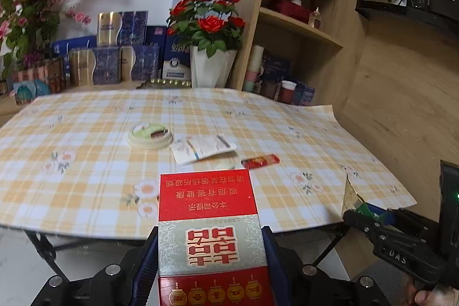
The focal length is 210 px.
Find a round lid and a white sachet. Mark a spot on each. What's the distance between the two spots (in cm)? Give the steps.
Round lid: pixel (150, 135), depth ~ 35.7 cm
White sachet: pixel (202, 148), depth ~ 35.2 cm
Gap in the image plane ~ 9.8 cm
Depth gap = 35.7 - 35.2 = 0.5 cm
Straight-line distance = sqrt(gap in the image plane**2 + depth gap**2) = sqrt(9.8**2 + 0.5**2) = 9.8 cm
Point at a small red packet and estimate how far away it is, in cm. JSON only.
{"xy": [260, 161], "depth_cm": 36.9}
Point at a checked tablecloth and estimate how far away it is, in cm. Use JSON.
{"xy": [77, 128], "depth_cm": 37.4}
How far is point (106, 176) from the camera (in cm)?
28.0
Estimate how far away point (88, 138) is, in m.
0.349
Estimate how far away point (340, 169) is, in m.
0.424
